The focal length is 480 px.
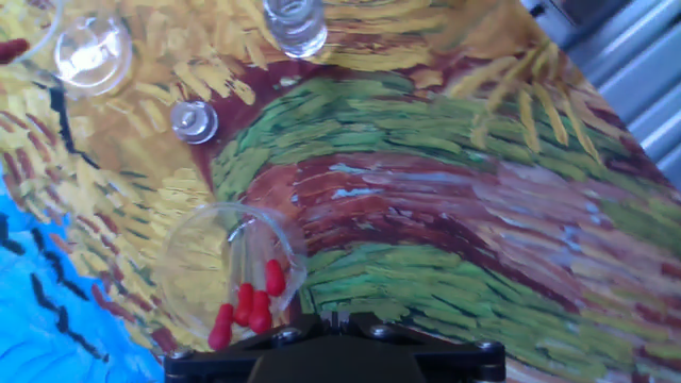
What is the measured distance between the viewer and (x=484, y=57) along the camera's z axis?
40.2 cm

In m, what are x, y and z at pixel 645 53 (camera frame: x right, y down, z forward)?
(0.248, -0.110, 0.397)

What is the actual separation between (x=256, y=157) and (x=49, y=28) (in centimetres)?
21.8

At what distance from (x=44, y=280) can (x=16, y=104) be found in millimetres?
154

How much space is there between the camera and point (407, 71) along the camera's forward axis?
15.94 inches

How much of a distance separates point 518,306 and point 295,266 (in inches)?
7.26

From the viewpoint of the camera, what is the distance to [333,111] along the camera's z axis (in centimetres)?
40.6

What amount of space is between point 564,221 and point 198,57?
0.335 meters

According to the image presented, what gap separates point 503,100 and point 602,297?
17.7 cm

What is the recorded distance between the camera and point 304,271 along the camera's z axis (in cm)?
39.9

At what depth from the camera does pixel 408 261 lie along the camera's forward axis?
1.298ft

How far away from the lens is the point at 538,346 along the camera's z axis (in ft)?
1.271

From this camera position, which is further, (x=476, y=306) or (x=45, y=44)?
(x=45, y=44)

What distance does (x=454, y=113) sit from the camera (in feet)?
1.315

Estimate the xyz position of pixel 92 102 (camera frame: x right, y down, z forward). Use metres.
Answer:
(-0.217, -0.073, 0.416)

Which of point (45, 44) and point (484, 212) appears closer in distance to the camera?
point (484, 212)

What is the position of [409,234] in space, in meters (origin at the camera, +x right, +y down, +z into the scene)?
(0.054, 0.039, 0.397)

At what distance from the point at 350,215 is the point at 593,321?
21.2 centimetres

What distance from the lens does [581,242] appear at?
0.390m

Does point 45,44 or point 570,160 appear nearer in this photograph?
point 570,160

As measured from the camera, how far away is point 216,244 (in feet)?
1.324
